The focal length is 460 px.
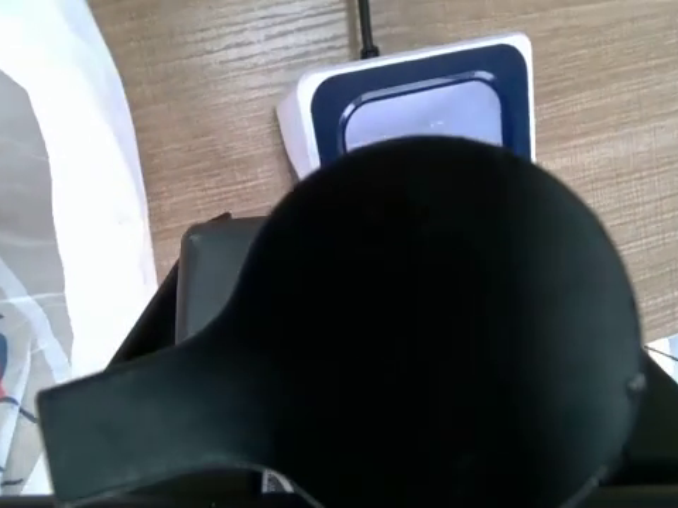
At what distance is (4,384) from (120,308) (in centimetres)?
8.5

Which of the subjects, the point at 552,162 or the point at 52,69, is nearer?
the point at 52,69

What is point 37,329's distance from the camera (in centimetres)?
21.9

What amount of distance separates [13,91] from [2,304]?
10.1 centimetres

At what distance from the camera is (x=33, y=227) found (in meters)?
0.212

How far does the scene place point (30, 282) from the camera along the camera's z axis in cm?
21.5

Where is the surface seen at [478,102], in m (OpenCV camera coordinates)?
(0.055, -0.061, 0.184)

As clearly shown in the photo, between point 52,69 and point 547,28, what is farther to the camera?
point 547,28

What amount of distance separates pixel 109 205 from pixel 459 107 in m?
0.149

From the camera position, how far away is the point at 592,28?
0.244m

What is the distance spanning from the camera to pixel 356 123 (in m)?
0.176

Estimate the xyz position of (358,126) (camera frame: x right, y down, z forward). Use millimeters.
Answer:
(7, -49, 176)

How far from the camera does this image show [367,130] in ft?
0.582

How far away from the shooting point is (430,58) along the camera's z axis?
0.564ft

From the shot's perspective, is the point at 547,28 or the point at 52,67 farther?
the point at 547,28

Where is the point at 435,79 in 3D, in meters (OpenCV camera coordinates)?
(0.037, -0.067, 0.177)

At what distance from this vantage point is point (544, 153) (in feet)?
0.818

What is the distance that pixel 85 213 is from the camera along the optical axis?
0.607ft

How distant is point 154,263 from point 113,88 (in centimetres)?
8.5

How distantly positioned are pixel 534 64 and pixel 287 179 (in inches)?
5.57

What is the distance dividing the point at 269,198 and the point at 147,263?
6.8 cm
